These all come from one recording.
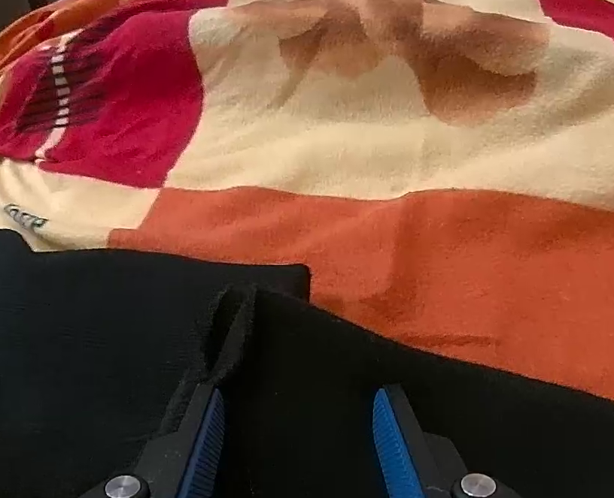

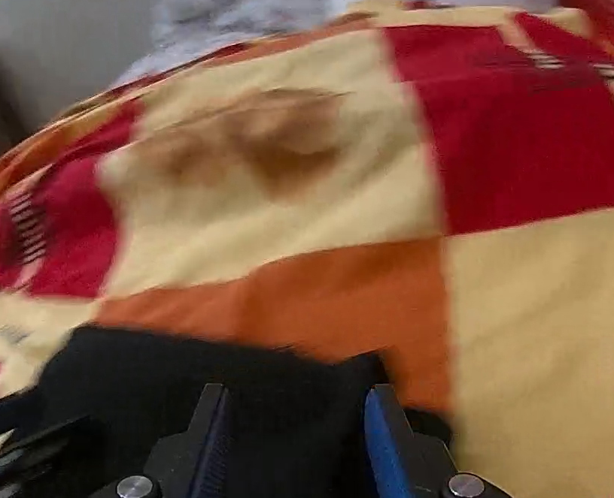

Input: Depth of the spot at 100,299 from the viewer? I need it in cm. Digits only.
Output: 32.6
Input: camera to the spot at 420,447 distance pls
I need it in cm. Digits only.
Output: 8.8
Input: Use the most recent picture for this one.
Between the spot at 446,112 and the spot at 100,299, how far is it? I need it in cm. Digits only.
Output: 27.4
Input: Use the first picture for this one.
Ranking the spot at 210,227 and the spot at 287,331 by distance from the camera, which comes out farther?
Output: spot at 210,227
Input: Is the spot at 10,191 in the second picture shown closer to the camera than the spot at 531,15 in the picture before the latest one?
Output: no
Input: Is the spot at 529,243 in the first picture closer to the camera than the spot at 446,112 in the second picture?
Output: yes
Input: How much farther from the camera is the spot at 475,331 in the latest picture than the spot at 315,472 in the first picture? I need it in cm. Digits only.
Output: 9.5
